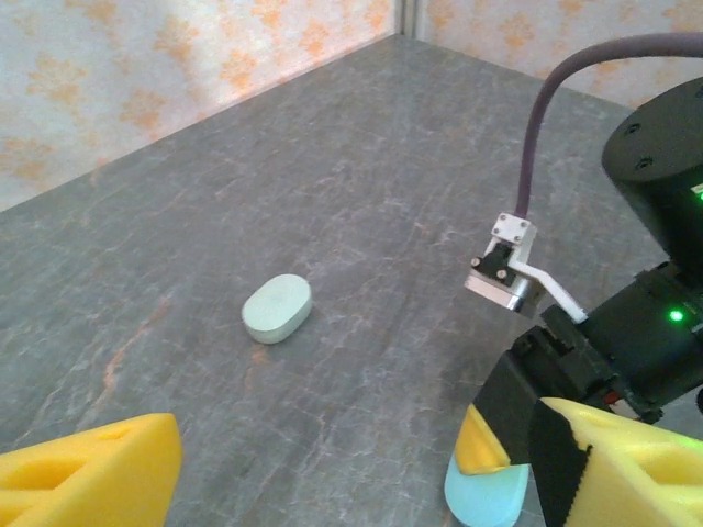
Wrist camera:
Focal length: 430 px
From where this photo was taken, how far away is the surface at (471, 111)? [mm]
563 millimetres
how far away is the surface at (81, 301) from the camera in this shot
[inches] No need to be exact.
15 inches
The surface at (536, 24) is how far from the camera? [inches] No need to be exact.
25 inches
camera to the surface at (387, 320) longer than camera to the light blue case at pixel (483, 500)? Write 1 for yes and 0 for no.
1
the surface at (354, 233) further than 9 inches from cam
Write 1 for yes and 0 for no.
1
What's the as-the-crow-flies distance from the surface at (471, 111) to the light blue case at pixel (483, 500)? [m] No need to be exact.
0.47 metres
